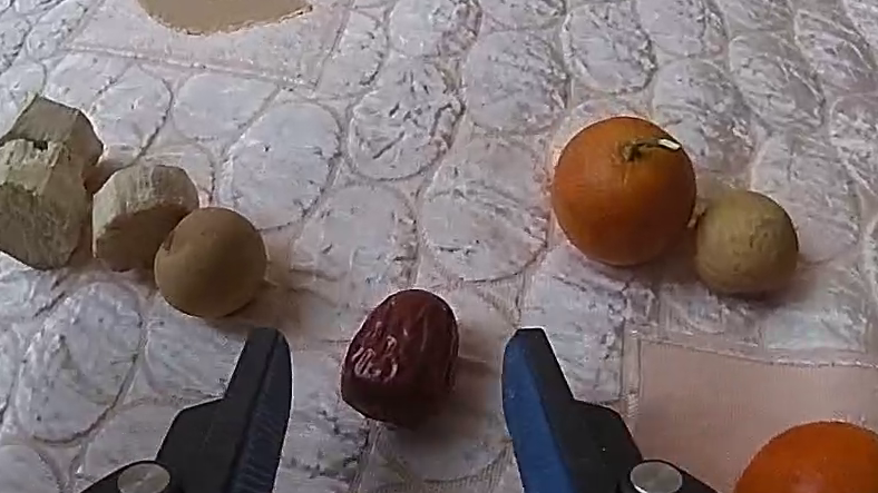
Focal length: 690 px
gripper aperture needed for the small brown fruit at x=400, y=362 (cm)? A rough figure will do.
~2 centimeters

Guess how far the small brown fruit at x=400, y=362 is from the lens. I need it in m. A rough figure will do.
~0.13 meters

